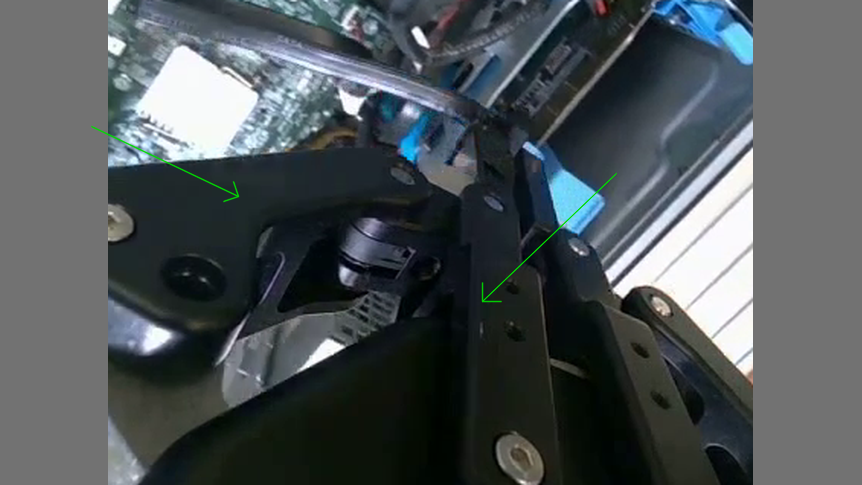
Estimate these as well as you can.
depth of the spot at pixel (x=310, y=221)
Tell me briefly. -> 0.094 metres, roughly.
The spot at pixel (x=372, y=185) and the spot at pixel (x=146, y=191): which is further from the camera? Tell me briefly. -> The spot at pixel (x=372, y=185) is the farther one.
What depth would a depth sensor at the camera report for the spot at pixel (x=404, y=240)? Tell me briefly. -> It's roughly 0.108 metres from the lens.
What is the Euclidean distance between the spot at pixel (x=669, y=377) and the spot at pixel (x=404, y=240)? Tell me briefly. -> About 0.049 metres, straight-line.
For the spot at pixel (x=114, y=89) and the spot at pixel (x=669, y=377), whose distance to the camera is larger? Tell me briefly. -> I think the spot at pixel (x=114, y=89).
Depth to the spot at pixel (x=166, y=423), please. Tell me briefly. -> It's 0.067 metres away.
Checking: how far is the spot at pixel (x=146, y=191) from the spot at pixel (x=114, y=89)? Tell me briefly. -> Roughly 0.273 metres in a straight line.
